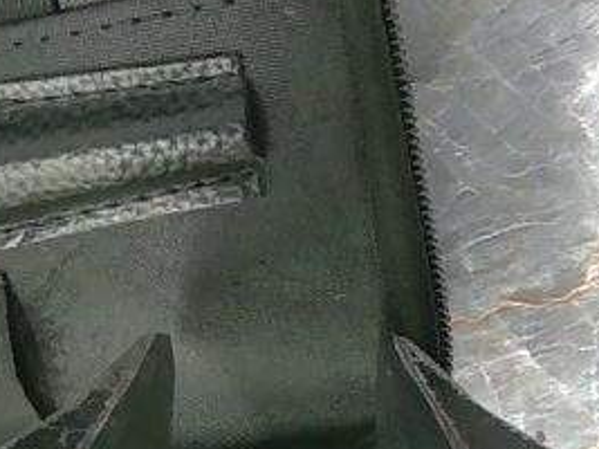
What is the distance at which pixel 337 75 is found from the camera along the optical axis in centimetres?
13.7

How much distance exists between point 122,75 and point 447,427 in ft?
0.256

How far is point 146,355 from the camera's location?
0.132m

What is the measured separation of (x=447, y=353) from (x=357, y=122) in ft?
0.142

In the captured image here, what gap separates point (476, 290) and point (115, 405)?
69mm

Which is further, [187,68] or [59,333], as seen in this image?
[59,333]

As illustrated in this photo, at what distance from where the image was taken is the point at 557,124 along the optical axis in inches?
5.45

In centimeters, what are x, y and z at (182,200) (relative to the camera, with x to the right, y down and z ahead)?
(-2.0, -0.4, 14.7)

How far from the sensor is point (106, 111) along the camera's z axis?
143 mm

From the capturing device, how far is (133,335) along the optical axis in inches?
6.34

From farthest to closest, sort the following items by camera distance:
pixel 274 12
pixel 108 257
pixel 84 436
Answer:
pixel 108 257 → pixel 274 12 → pixel 84 436

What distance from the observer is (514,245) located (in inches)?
5.78

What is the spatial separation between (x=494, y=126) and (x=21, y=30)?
7.9cm

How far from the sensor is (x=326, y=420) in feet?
0.521

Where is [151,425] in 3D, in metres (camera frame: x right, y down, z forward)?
(-0.021, 0.029, 0.125)

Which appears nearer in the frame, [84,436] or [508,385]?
[84,436]

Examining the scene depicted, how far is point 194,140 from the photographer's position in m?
0.139

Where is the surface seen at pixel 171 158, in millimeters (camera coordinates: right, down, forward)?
(-21, -11, 141)

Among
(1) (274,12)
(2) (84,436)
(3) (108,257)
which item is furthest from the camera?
(3) (108,257)

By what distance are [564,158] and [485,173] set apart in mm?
12

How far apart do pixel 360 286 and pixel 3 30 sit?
73 mm

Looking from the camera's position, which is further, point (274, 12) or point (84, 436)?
point (274, 12)

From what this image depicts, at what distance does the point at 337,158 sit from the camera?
142mm
